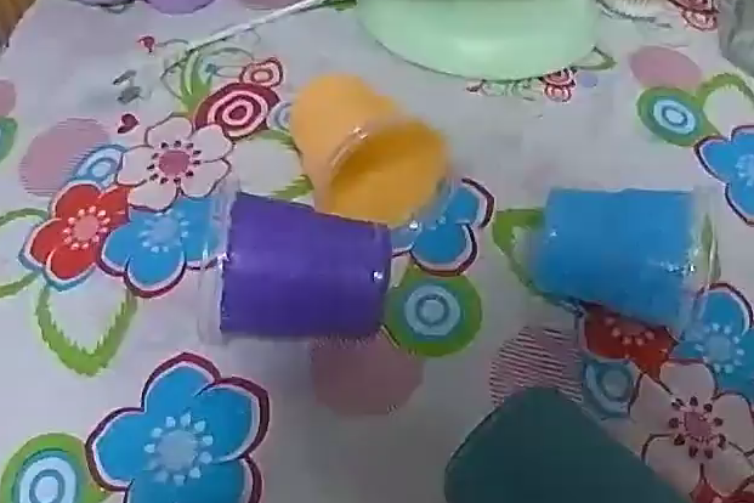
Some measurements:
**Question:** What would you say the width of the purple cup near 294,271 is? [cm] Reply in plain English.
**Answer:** Looks like 7.9 cm.

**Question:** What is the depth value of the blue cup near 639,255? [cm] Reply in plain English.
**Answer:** Close to 33.6 cm.

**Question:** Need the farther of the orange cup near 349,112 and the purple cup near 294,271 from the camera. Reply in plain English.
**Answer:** I'd go with the orange cup.

